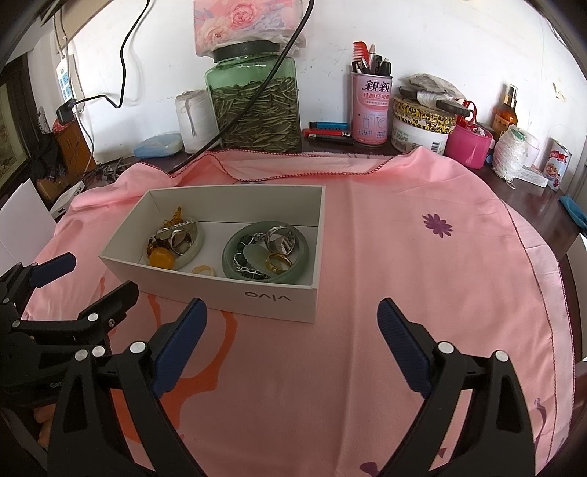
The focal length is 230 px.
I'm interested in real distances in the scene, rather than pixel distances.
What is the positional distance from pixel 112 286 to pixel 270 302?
17.9 centimetres

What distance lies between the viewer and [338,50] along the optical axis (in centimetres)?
26.1

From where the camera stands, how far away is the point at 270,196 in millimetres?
189

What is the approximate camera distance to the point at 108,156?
0.458 metres

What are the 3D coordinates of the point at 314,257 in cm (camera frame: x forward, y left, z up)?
(17.8, -1.8, -1.4)

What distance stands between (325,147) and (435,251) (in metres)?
0.233

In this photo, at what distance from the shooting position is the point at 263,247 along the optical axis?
0.188 m

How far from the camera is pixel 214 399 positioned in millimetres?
112

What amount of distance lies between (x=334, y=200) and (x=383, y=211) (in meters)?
0.052

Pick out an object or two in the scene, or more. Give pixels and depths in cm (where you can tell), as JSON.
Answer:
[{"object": "small pale ring", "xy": [204, 269]}, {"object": "pink pen tin", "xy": [370, 108], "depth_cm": 27.8}, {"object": "green bangle", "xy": [234, 242]}, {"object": "white cardboard box", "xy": [228, 285], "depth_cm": 12.4}, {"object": "amber stone", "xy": [162, 258], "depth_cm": 17.3}, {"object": "gold ring", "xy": [279, 263]}]

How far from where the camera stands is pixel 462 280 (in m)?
0.150

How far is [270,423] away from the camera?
101 mm

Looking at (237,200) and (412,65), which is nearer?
(237,200)

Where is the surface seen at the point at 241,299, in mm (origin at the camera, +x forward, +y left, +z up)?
(135, 31, -37)

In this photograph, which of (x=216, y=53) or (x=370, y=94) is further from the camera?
(x=370, y=94)

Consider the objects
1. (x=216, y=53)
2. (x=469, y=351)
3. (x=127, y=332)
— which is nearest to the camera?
(x=469, y=351)

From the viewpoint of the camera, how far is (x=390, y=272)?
16.6cm

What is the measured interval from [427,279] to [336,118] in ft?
1.062
